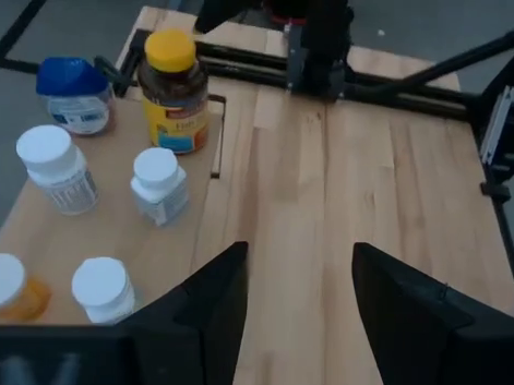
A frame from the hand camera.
Query: Is the yellow cap at (x=170, y=49) closer to the image's left edge than to its right edge?
Result: yes
Query: Which direction, right or left as seen in the image, should the blue-capped bottle at (x=73, y=91) be nudged to get it farther from the yellow cap at (x=170, y=49)?
Result: left
Query: If a hand at the photo's centre reaches for the blue-capped bottle at (x=73, y=91), does it go left or right?
Result: left
